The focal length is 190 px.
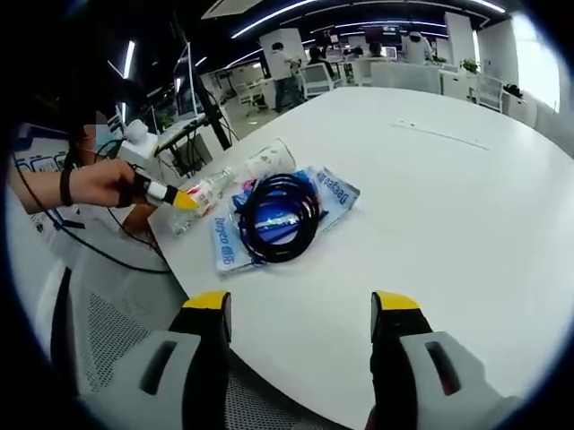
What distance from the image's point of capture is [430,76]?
668mm

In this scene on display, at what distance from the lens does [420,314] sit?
2.75 inches

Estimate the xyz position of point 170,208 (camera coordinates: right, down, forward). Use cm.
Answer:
(-31.9, -0.3, 41.3)

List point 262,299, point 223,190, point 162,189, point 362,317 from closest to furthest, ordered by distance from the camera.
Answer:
point 362,317, point 262,299, point 162,189, point 223,190

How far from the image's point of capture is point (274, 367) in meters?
0.135

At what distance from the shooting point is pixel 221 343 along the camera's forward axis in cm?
6.7

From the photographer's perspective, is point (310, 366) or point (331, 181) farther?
point (331, 181)

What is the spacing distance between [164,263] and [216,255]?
0.483 ft

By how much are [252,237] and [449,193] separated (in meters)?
0.304

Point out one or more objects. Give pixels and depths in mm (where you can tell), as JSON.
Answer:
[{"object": "held bottle", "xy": [204, 192], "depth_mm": 325}, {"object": "cable", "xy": [276, 215]}, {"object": "blue pack", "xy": [330, 192], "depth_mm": 271}, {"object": "cup", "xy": [269, 159], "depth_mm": 325}]

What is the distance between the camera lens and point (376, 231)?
0.730 feet

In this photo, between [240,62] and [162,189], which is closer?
[162,189]

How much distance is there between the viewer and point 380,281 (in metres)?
0.175

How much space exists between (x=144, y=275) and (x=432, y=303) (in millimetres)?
400

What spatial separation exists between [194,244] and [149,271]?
0.102 m

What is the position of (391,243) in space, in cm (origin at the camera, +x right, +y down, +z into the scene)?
(11.5, 4.1, 20.4)

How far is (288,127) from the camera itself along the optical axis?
57.6 centimetres

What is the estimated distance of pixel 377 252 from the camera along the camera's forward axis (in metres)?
0.202
